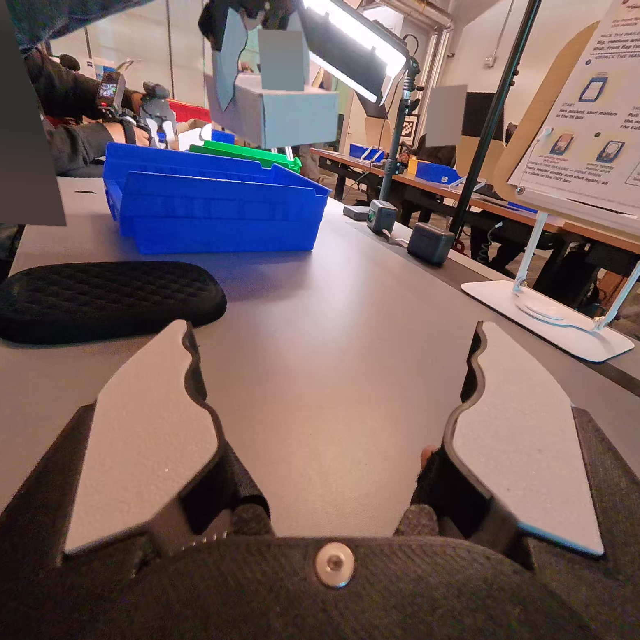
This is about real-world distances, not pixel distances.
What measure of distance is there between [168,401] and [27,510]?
1.23 inches

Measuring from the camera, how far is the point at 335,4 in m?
0.752

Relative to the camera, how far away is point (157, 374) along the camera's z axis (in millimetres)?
94

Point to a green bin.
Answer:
(252, 155)

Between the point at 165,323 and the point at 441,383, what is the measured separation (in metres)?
0.267

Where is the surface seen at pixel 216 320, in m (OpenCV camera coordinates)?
(-0.104, 0.002, 0.344)

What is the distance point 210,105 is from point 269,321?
0.301 meters

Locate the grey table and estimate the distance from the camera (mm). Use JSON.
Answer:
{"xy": [324, 390], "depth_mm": 278}

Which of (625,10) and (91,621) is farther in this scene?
(625,10)

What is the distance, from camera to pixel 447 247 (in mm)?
636

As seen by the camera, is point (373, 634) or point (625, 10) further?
point (625, 10)

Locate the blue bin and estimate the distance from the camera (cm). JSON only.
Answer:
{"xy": [213, 210], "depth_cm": 46.1}

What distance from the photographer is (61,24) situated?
368 millimetres

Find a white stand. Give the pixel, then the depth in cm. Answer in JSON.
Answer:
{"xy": [549, 323], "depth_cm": 47.7}

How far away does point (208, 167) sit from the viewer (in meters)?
0.618

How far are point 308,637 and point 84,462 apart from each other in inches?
2.21

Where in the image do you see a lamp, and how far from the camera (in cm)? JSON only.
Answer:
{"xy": [350, 52], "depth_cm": 79.7}

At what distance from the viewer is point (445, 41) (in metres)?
5.060

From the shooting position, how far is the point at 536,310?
0.499 m

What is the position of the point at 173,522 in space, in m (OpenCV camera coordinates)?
(-0.027, 0.038, 0.061)

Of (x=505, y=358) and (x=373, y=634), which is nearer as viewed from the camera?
(x=373, y=634)

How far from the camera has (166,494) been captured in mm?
63
